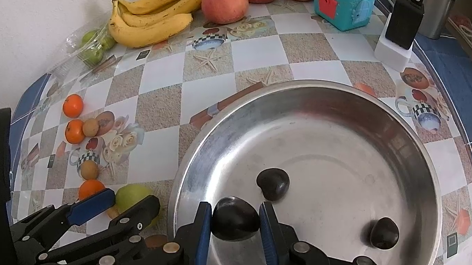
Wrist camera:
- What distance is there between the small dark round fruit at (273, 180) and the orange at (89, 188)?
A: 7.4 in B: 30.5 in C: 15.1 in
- A
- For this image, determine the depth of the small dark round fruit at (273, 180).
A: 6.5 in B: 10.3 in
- A
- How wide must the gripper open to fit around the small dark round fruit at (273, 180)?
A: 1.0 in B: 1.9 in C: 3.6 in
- A
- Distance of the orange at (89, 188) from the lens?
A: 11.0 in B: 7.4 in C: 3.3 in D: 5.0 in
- B
